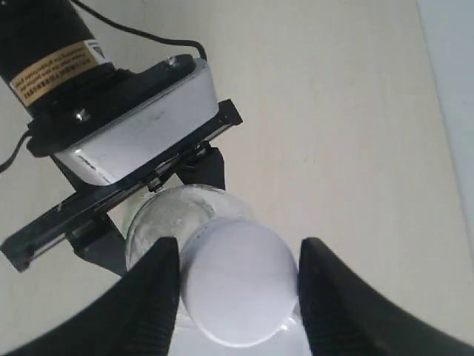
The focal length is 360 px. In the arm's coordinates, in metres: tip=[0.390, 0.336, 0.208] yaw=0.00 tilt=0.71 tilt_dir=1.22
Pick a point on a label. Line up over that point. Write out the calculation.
Label: at (76, 58)
Spot straight below the gripper: (159, 272)
Gap right in the picture ≈ -0.069 m
Gap up in the picture ≈ 0.106 m
Picture right, in the arm's axes = (cos(yaw), sin(yaw)) = (cos(0.00), sin(0.00)) = (1.000, 0.000)
Picture up, in the arm's axes = (-sin(yaw), cos(yaw)) = (0.000, 1.000)
Move = gap right × picture right + gap up × picture up = -0.069 × (1.000, 0.000) + 0.106 × (0.000, 1.000) = (-0.069, 0.106) m
New position = tip + move = (0.390, 0.336) + (-0.069, 0.106) = (0.321, 0.442) m
Length of the move = √((-0.069)² + 0.106²) = 0.126 m
Lined up before the move (within 0.02 m)? 0.126 ≥ 0.02, so no
